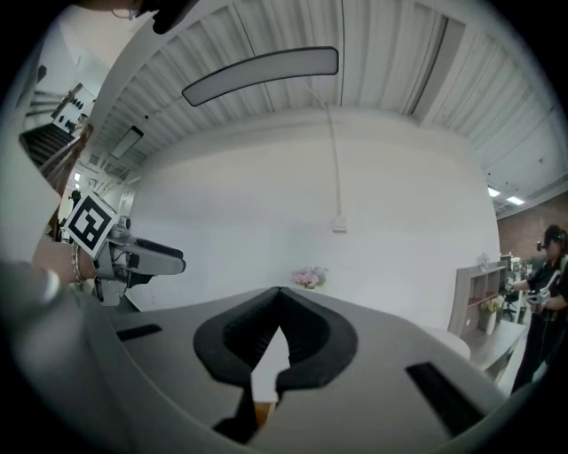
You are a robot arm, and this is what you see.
How far off is the surface at (169, 157) from whoever took this picture?
About 150.8 cm
How far off is the surface at (269, 153) from whoever took this picture?
About 106.5 cm
How far off is the surface at (338, 169) from whoever took this picture?
About 90.0 cm
How far off is the surface at (335, 141) from whoever took this picture?
About 96.0 cm
How far off is the surface at (357, 248) from whoever took this picture?
About 75.9 cm
How far off is the surface at (242, 223) from whoever took this picture?
About 96.2 cm
What's the distance from my viewpoint to the surface at (179, 119)?
About 120.3 cm
